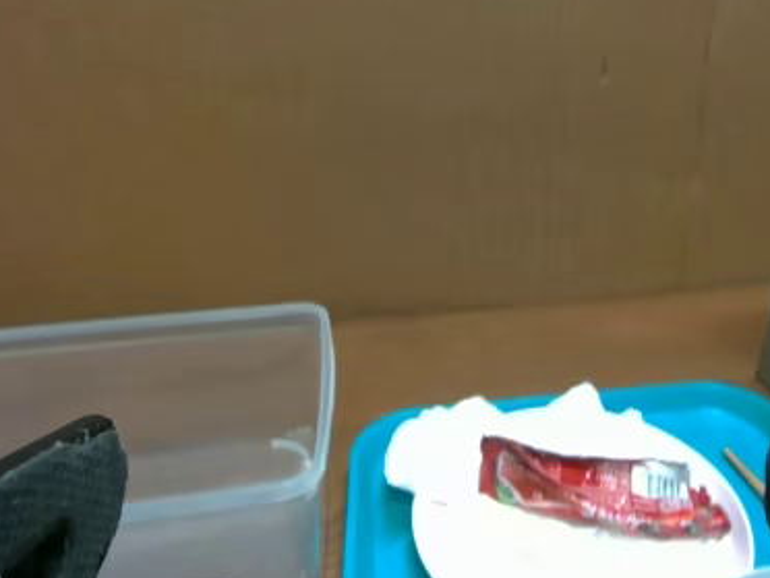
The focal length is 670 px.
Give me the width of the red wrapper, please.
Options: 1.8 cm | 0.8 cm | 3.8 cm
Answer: 3.8 cm
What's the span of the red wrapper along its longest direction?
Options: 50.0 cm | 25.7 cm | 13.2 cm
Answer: 13.2 cm
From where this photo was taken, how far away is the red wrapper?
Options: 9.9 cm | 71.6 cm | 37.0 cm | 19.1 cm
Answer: 37.0 cm
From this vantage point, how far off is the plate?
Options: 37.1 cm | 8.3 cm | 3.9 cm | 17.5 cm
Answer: 37.1 cm
